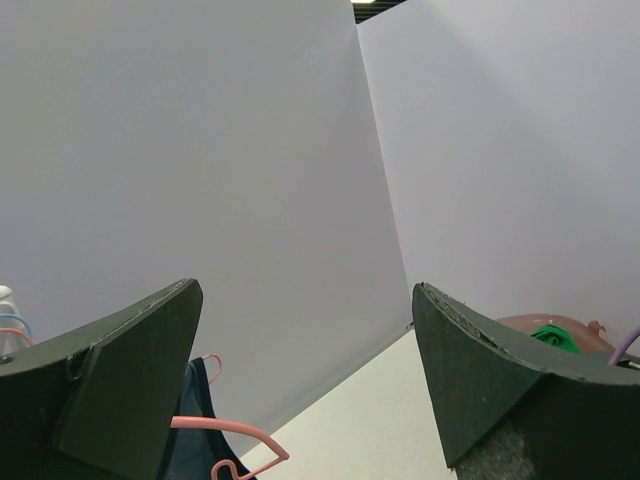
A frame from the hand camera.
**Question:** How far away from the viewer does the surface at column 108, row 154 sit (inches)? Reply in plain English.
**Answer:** Along the camera's viewing axis, the surface at column 108, row 154 is 28.8 in out.

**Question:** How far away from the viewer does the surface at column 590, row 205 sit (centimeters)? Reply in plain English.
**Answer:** The distance between the lens and the surface at column 590, row 205 is 81.0 cm.

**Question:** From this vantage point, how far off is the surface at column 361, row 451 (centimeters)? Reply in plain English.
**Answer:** The z-distance from the camera to the surface at column 361, row 451 is 83.5 cm.

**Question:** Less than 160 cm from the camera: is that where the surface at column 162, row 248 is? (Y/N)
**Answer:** Y.

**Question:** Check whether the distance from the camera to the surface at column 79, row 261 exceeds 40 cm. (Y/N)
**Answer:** Y.

